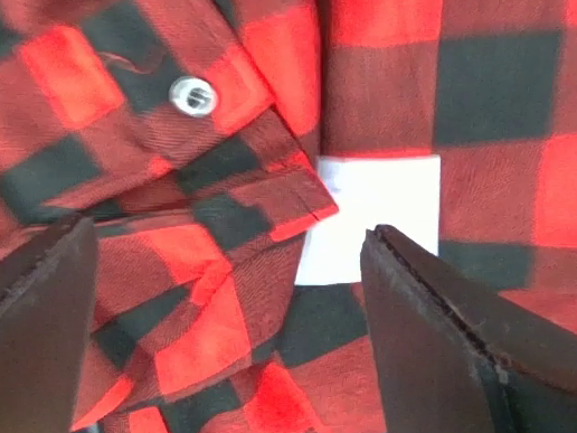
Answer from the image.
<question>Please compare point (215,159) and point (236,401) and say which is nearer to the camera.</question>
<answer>point (215,159)</answer>
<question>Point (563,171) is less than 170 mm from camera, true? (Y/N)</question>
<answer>N</answer>
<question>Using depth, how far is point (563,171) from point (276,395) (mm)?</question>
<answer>141 mm</answer>
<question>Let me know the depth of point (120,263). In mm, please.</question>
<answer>231 mm</answer>
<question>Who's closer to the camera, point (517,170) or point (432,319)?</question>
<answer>point (432,319)</answer>
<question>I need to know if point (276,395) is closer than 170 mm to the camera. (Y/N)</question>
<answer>N</answer>
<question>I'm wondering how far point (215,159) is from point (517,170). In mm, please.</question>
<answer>94 mm</answer>
